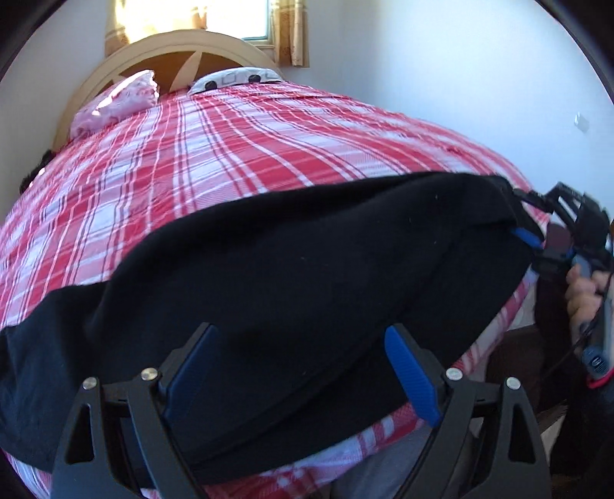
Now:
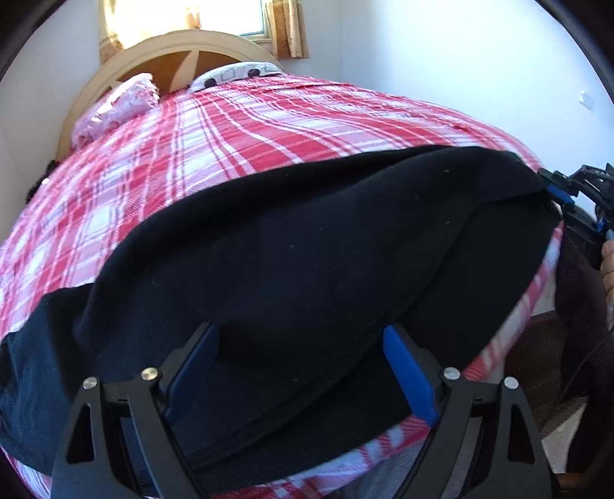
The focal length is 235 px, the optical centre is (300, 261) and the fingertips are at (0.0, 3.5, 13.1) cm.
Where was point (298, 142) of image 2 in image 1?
[303, 160]
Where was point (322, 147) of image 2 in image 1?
[325, 166]
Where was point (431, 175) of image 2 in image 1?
[424, 199]
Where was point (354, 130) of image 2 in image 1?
[354, 150]
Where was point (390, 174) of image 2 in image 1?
[388, 198]
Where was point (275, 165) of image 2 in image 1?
[283, 181]
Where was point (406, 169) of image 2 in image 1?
[403, 194]
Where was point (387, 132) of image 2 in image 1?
[385, 153]
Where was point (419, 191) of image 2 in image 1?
[413, 214]
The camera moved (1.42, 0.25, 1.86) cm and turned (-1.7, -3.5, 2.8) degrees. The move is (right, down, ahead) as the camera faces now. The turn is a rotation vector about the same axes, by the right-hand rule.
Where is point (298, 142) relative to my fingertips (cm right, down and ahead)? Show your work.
Same point in image 1: (303, 160)
Lens distortion: small
Corrected for the turn = (303, 160) rotated by (1.7, 3.5, -2.8) degrees = (312, 151)
Disparity in x = 312 - 298 = 14 px
Pixels from centre = 312 - 300 = 12 px
Depth = (focal length * move right - pixels from centre * move ahead) / disparity = (235 * 1.42 - 12 * 1.86) / 14 = (333.7 - 22.32) / 14 = 311.38 / 14 = 22.2 cm
Right of the camera: about -0.2 cm
Down from the camera: about -12.3 cm
From the fingertips = (right, down, depth) - fingertips = (-0.2, -12.3, 22.2) - (0.0, 3.5, 13.1) = (-0.2, -15.8, 9.1) cm
Between the fingers? no
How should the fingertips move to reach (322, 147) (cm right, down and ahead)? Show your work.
Same point in image 1: (325, 166)
Lens distortion: small
Corrected for the turn = (325, 166) rotated by (1.7, 3.5, -2.8) degrees = (335, 156)
Disparity in x = 335 - 322 = 13 px
Pixels from centre = 335 - 300 = 35 px
Depth = (focal length * move right - pixels from centre * move ahead) / disparity = (235 * 1.42 - 35 * 1.86) / 13 = (333.7 - 65.1) / 13 = 268.6 / 13 = 20.7 cm
Right of the camera: about 2.1 cm
Down from the camera: about -11.0 cm
From the fingertips = (right, down, depth) - fingertips = (2.1, -11.0, 20.7) - (0.0, 3.5, 13.1) = (2.1, -14.5, 7.6) cm
Between the fingers? no
